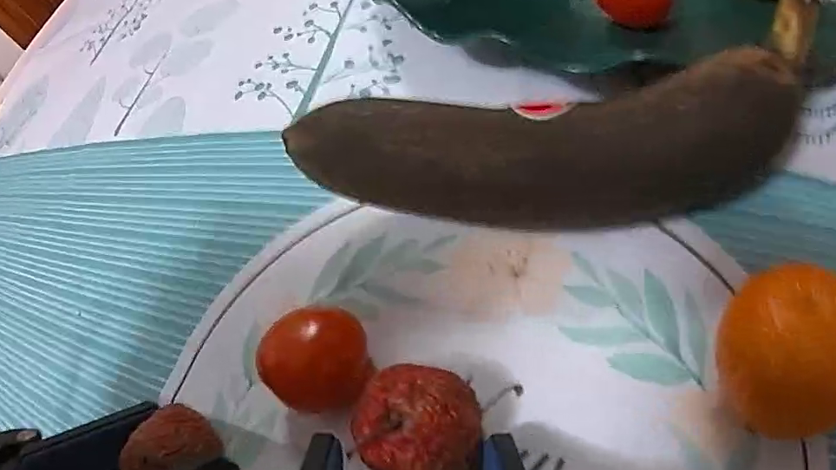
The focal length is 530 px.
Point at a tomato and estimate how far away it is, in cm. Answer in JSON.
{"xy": [314, 354], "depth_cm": 13.0}
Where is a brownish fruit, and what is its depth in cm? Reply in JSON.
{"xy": [174, 435], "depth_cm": 13.3}
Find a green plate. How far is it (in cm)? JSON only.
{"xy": [550, 21], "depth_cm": 16.7}
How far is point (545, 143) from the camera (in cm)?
12.1
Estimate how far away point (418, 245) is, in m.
0.157
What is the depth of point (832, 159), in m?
0.123
